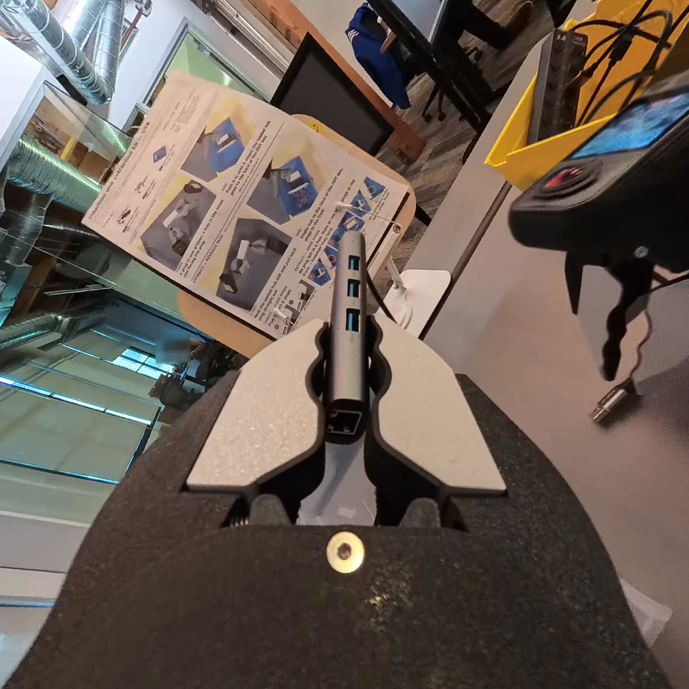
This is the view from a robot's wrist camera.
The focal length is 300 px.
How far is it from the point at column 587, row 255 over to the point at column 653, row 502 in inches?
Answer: 7.1 inches
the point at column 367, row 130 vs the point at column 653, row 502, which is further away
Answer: The point at column 367, row 130
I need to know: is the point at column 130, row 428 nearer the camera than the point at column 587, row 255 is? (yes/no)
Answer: No
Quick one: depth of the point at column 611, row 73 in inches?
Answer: 15.0 inches
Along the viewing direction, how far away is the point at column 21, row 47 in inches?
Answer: 85.5 inches
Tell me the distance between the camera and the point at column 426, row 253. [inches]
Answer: 23.6 inches
